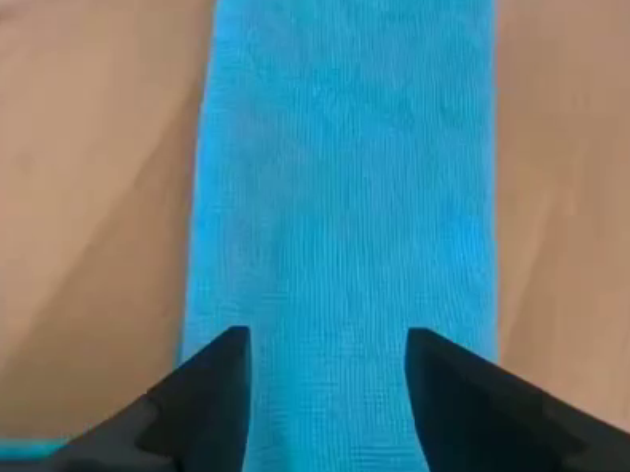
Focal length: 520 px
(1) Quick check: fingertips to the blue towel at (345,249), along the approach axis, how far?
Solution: 65 millimeters
